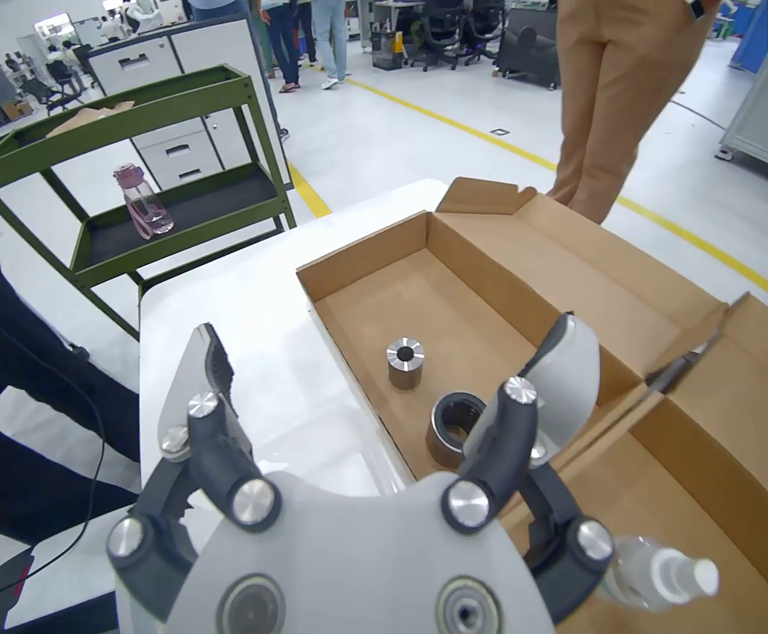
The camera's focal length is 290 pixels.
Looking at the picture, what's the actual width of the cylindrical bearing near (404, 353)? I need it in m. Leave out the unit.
0.035

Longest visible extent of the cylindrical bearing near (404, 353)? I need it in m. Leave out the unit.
0.058

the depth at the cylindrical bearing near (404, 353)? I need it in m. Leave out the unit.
0.303

